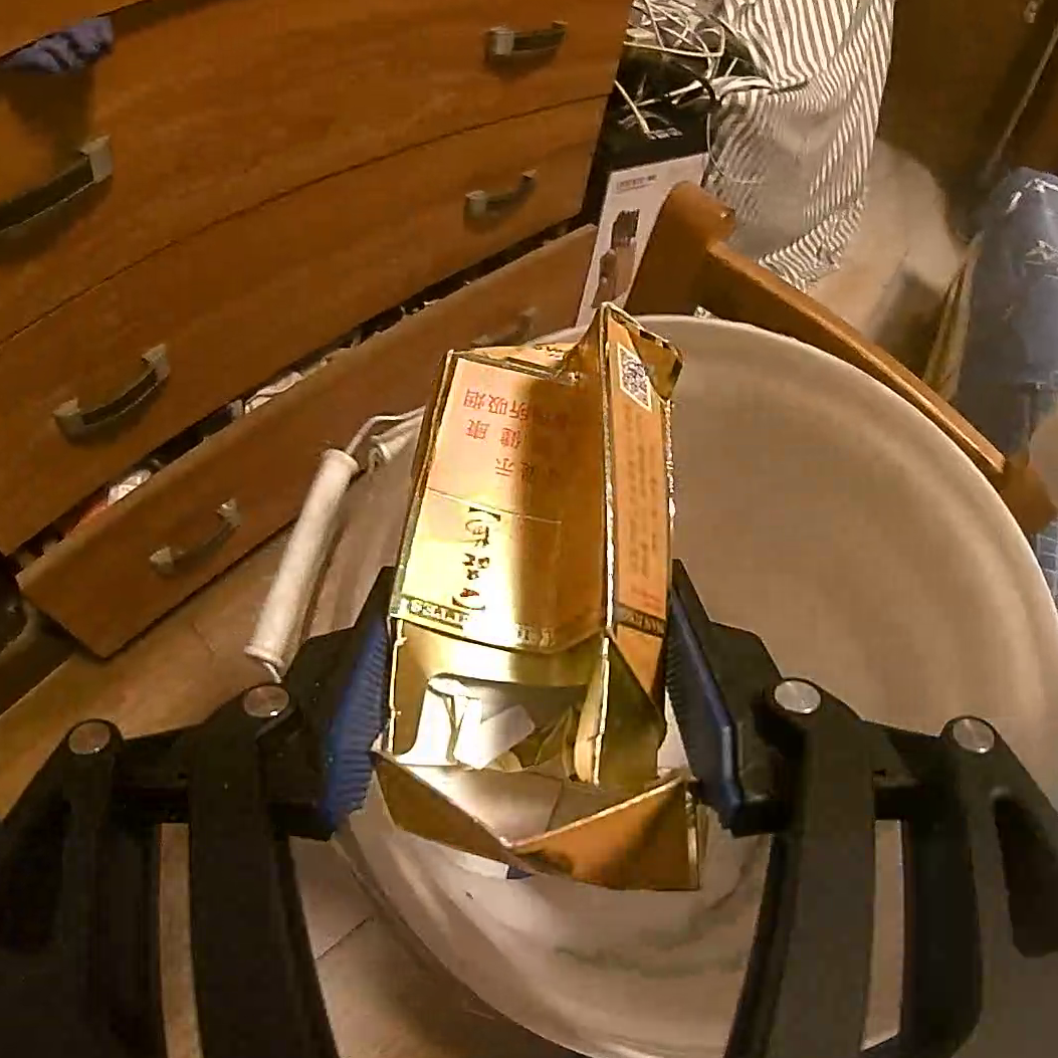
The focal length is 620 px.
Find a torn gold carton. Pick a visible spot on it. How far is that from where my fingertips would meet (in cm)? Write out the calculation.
Where the fingertips would meet: pixel (534, 597), depth: about 13.1 cm
Torn gold carton: pixel (524, 733), depth: about 9.0 cm
Ahead = object depth - fingertip depth = 9.0 - 13.1 = -4.1 cm
Right of the fingertips: about -0.1 cm
Down from the fingertips: about 1.2 cm
Distance = sqrt(ahead^2 + right^2 + down^2) = sqrt((-4.1)^2 + (-0.1)^2 + 1.2^2) = 4.3 cm
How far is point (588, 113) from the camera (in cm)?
63.5
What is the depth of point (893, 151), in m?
1.986
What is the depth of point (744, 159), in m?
0.856
